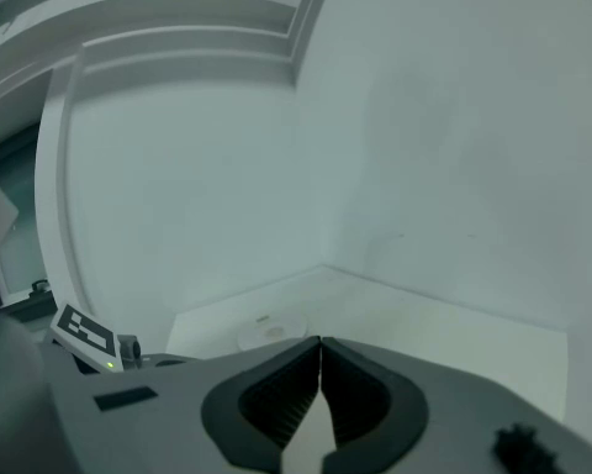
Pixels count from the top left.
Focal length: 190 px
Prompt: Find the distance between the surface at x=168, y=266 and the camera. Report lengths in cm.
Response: 58.1

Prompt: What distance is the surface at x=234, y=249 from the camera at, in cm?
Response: 67.3

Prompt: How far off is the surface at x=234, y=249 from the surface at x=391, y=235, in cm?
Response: 52.7

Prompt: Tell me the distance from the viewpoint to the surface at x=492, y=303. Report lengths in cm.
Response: 23.8

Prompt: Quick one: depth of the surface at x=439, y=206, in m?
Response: 0.323

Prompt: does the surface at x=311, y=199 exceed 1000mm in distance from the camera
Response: no

